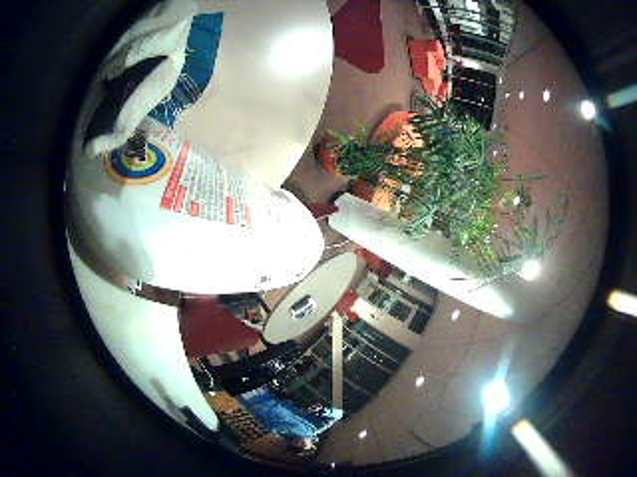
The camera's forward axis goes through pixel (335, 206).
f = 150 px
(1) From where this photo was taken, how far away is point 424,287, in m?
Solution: 4.054m.
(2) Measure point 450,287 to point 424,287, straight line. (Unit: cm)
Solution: 410.5cm.
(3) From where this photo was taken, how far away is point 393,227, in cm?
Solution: 155.7cm.
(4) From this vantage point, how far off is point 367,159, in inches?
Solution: 41.6in.
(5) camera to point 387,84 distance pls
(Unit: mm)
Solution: 2101mm.
